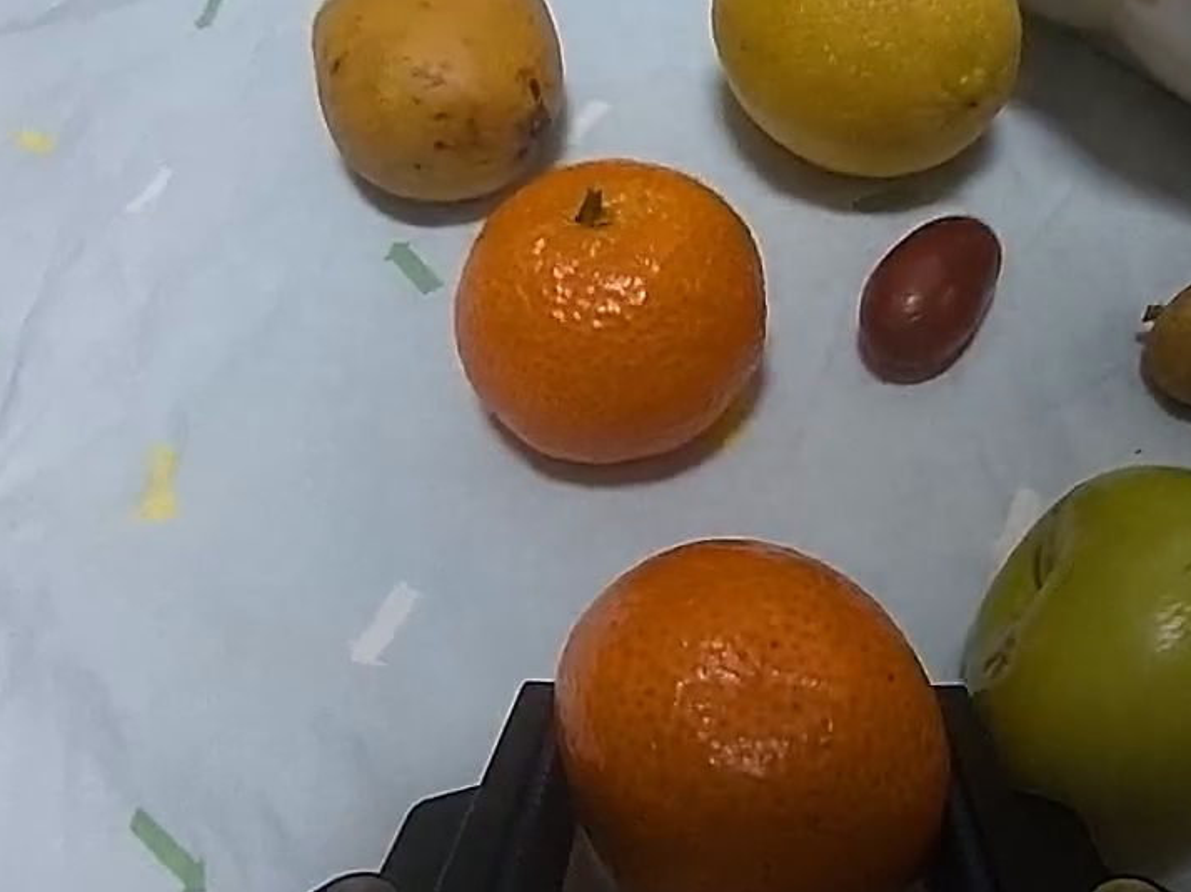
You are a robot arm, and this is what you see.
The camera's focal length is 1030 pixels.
- open gripper how much for the red date at pixel (924, 300)? Use centimeters. No need to be exact. Say it as you would aloud.
- two centimetres
- Would you say the green apple at pixel (1156, 631) or the red date at pixel (924, 300) is farther from the camera?
- the red date
- Report the depth value at the lemon at pixel (869, 29). Use centimeters. No need to be exact. Say it as you would aloud.
- sixteen centimetres
